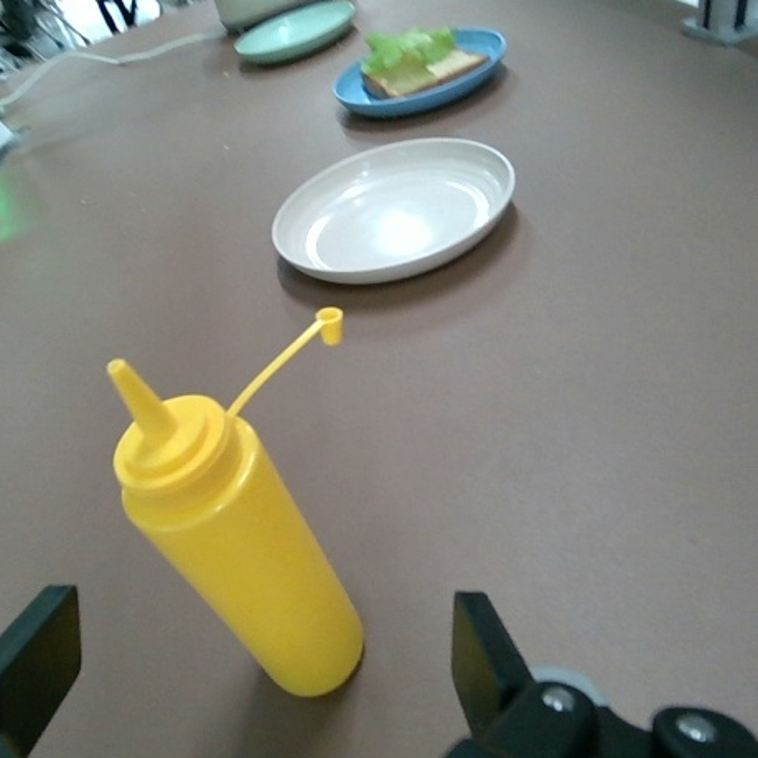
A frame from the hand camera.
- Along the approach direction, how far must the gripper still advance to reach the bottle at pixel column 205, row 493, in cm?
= 2.6
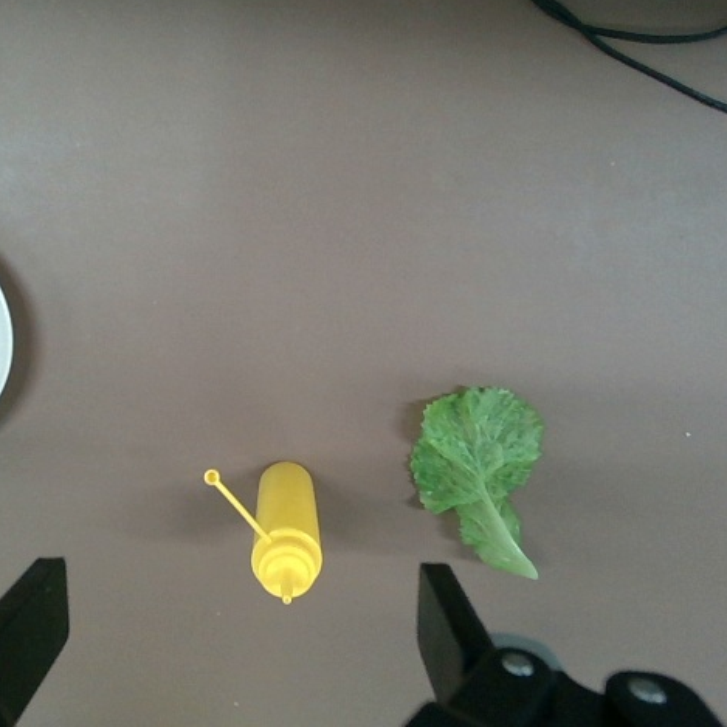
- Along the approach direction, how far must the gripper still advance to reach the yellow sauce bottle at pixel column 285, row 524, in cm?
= 23.9
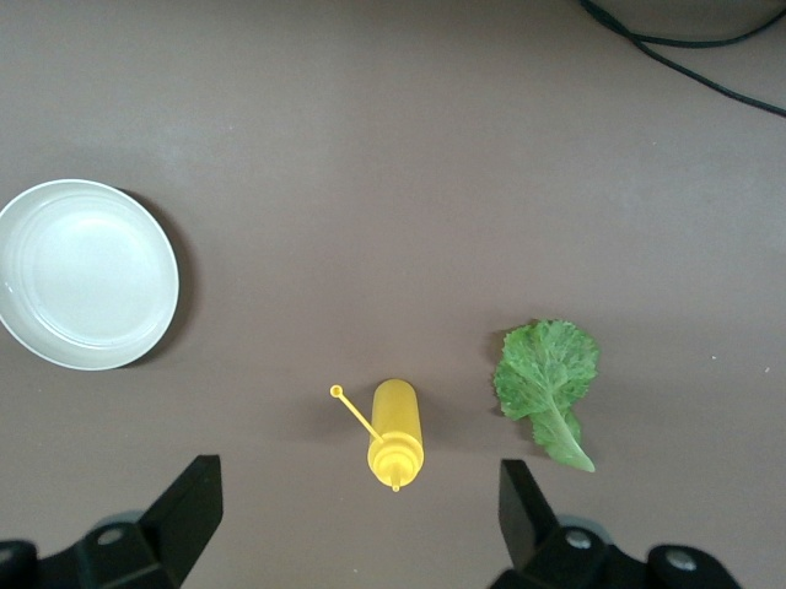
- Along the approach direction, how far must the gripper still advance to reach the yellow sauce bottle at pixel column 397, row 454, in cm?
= 21.4
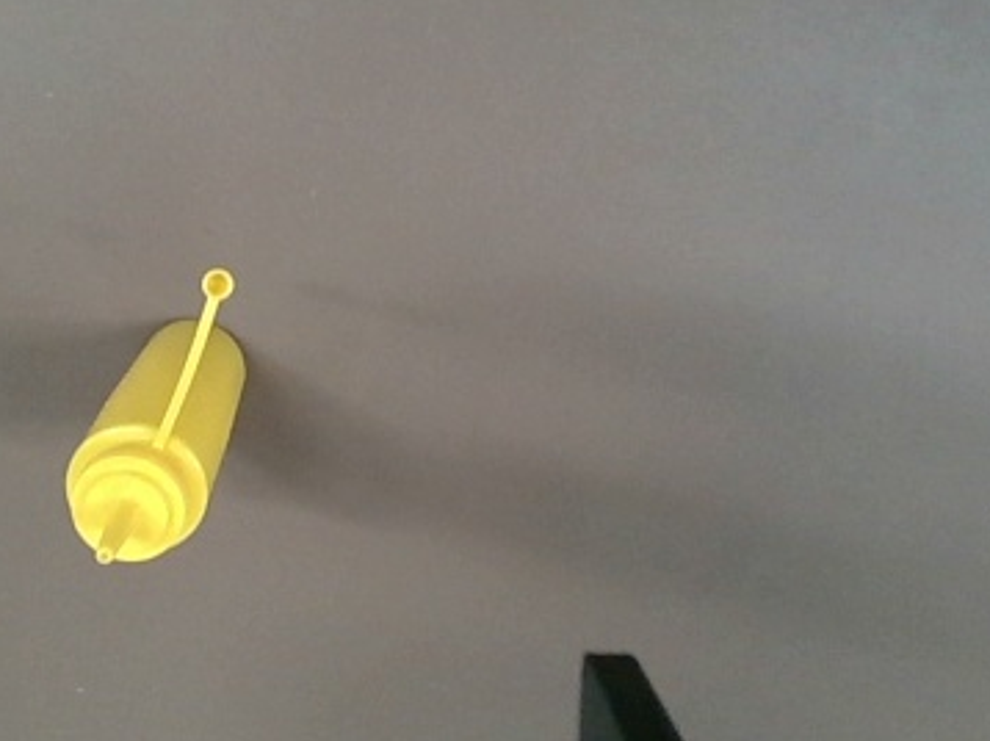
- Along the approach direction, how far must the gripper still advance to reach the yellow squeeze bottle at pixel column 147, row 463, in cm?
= 17.7
